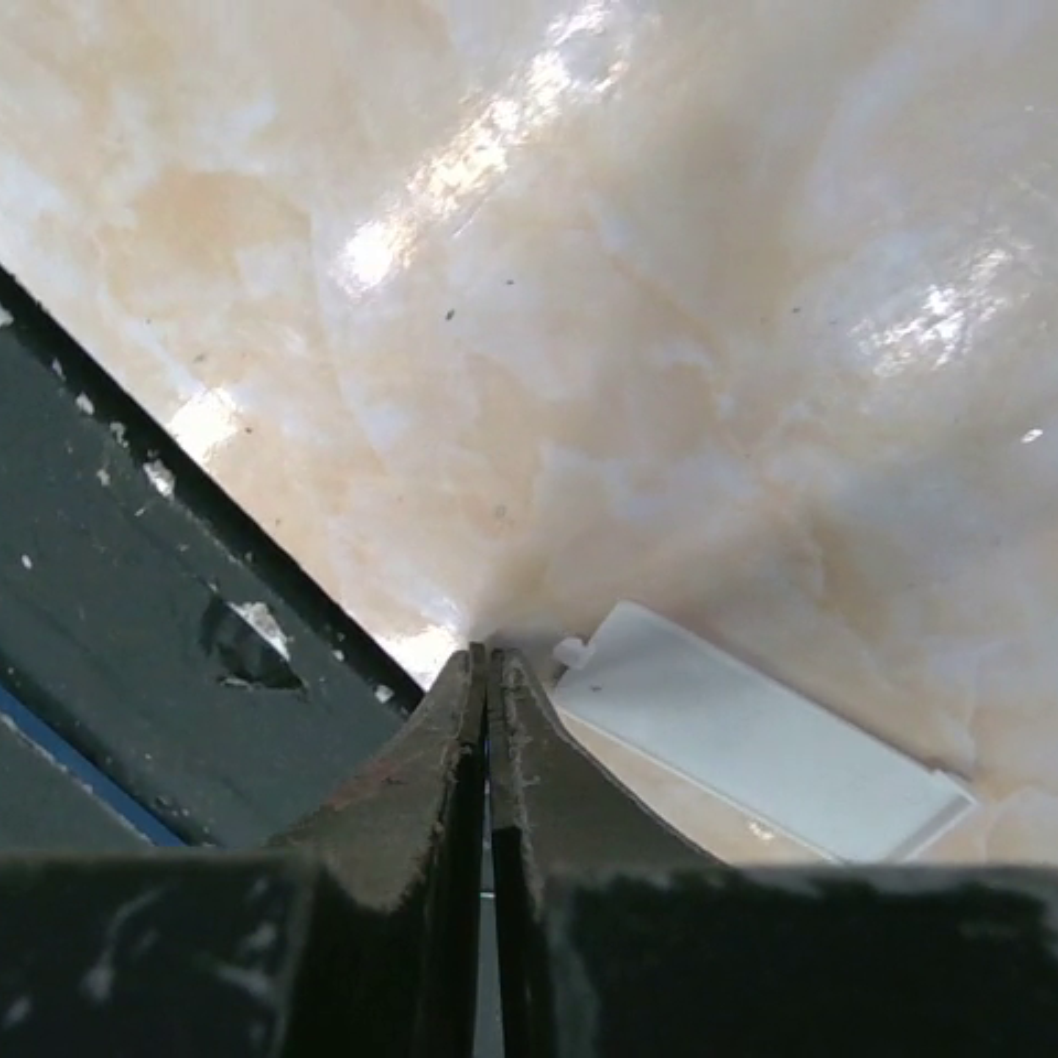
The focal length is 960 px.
Do you have the flat white cover plate in sight? Reply YES or NO.
YES.

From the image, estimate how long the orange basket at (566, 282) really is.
No orange basket visible.

